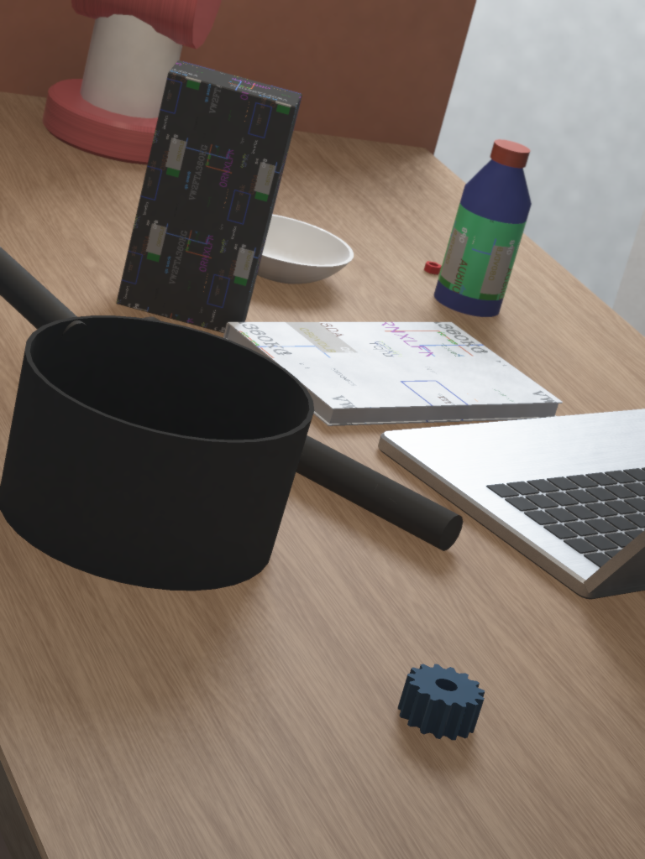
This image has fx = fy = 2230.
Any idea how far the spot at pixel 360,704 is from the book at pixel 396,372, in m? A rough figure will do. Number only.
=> 0.5
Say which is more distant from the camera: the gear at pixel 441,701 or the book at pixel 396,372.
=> book
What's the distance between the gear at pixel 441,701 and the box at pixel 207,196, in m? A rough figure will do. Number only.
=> 0.6
